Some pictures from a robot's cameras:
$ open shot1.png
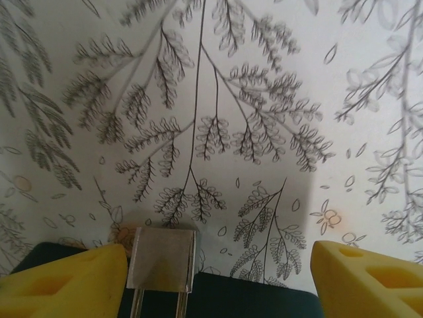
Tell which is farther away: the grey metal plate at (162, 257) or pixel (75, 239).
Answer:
pixel (75, 239)
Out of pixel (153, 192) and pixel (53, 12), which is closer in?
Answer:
pixel (53, 12)
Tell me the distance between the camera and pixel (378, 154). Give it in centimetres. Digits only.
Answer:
9.6
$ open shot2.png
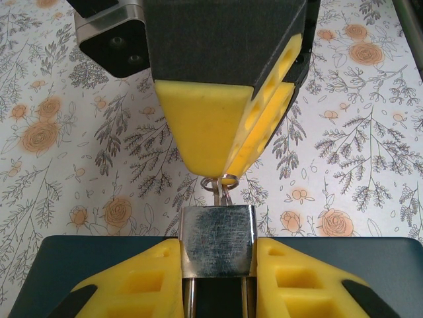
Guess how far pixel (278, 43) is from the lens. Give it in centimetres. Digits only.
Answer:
7.7
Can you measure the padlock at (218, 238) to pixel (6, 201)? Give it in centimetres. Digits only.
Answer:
27.4
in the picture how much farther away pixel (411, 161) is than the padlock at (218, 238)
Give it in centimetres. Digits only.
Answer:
15.2
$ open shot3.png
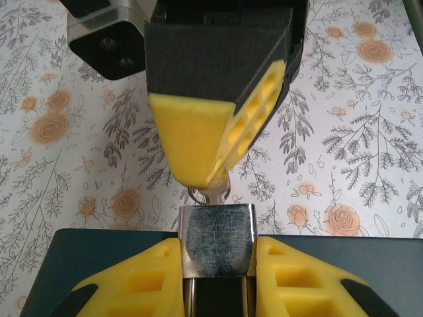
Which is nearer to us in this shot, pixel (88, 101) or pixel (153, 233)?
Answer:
pixel (153, 233)
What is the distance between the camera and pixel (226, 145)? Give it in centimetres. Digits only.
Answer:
9.8
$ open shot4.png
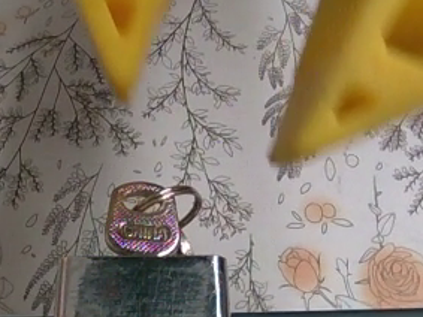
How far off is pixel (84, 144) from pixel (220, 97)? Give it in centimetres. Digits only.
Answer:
6.9
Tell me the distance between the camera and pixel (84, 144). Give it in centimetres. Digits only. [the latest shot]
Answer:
26.6
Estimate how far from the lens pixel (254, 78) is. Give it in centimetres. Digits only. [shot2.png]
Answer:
7.8
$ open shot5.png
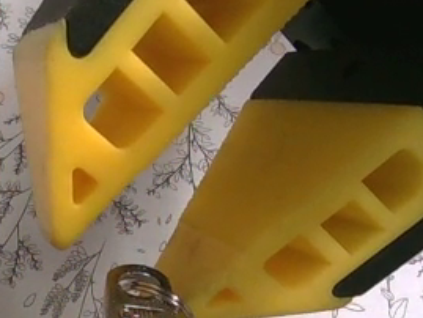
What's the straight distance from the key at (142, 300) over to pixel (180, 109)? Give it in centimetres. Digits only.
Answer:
3.4
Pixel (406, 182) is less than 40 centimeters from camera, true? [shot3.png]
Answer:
yes
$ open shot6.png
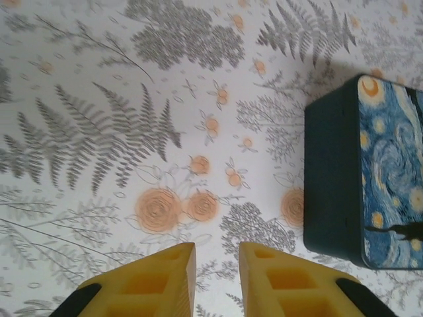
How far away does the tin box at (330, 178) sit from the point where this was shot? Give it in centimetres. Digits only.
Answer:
24.6
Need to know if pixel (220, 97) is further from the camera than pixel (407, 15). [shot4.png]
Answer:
yes
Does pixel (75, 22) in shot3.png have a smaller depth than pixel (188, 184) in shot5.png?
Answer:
yes
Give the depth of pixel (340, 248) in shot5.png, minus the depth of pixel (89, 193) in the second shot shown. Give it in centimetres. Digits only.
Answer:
-13.9
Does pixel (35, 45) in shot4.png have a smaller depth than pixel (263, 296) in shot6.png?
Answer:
no
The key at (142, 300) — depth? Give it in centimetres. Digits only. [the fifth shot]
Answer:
10.7
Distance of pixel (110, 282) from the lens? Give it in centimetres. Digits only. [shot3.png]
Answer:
6.5
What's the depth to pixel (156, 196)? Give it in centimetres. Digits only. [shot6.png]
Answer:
23.5
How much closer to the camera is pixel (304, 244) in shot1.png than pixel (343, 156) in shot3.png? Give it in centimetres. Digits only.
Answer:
13.0
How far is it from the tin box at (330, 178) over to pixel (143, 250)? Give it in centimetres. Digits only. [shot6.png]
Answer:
18.5
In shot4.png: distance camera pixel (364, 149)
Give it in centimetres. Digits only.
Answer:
27.4
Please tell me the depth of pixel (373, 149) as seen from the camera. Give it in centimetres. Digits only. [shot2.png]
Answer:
25.2
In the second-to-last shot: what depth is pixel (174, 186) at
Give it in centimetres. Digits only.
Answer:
28.1
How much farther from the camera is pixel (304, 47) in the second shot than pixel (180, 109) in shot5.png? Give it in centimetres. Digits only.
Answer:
2.8
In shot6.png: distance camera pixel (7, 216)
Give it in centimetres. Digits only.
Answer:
19.7
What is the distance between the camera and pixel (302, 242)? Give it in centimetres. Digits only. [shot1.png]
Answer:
12.2
